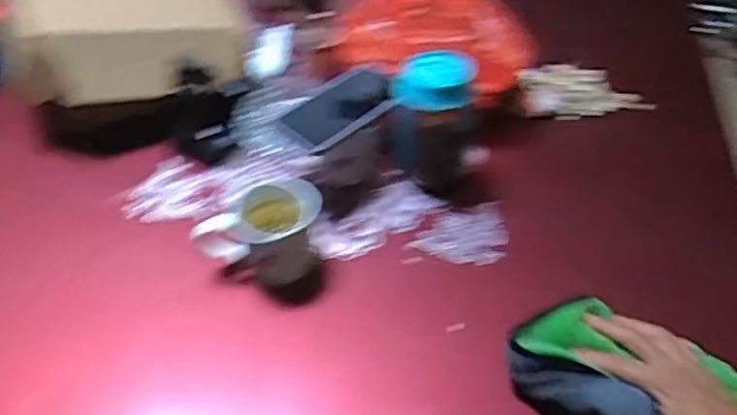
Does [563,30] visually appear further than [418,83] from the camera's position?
Yes

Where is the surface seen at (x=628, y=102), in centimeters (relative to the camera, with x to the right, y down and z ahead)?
(33.8, -13.7, 84.8)

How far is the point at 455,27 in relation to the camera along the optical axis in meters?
0.85

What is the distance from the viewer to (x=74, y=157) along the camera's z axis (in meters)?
0.79

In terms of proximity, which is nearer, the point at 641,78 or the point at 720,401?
the point at 720,401

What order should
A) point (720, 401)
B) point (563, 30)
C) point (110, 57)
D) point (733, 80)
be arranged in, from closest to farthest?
1. point (720, 401)
2. point (110, 57)
3. point (563, 30)
4. point (733, 80)

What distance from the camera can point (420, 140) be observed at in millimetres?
754

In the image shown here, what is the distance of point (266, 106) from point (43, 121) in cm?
26.4

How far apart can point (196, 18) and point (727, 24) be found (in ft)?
6.05

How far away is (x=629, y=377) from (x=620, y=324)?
0.06m

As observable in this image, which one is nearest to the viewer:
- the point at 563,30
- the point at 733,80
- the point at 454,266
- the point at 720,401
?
the point at 720,401

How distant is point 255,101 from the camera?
0.84m

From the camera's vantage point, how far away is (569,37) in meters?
1.19

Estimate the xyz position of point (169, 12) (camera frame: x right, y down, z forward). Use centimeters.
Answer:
(-32.4, -31.8, 106.1)

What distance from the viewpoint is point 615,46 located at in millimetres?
1225

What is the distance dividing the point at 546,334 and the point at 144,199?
1.537 feet

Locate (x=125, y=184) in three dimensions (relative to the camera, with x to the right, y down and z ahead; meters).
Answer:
(-0.295, -0.028, 0.793)

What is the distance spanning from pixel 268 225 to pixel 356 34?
0.30 meters

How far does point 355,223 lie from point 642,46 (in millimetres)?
806

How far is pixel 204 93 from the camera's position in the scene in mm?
787

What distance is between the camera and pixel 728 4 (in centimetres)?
225.2

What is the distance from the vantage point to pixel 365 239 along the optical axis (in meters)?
0.71
